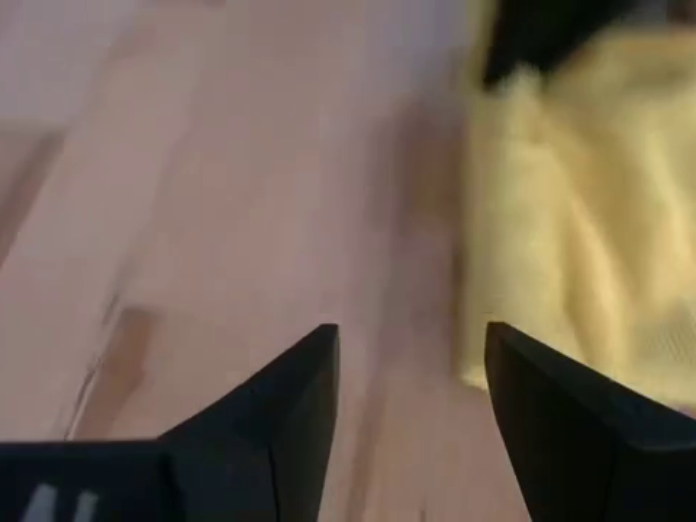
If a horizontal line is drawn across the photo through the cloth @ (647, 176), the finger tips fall below it.
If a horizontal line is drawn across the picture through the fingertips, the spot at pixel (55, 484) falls below it.
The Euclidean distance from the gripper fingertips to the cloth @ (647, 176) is 12 centimetres.
